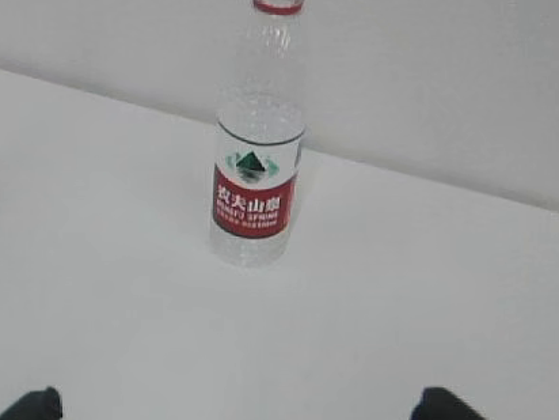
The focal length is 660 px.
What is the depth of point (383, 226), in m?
0.58
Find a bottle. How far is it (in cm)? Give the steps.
Location: (261, 127)
Endpoints: (217, 115), (302, 120)
Span in the image = √((302 − 217)² + (120 − 115)²) = 85 px
Actual span ≈ 5.8 cm
Depth = focal length × actual span / span in the image = 660 × 5.8 / 85 = 45.0 cm
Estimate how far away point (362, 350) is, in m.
0.48
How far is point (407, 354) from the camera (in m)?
0.48
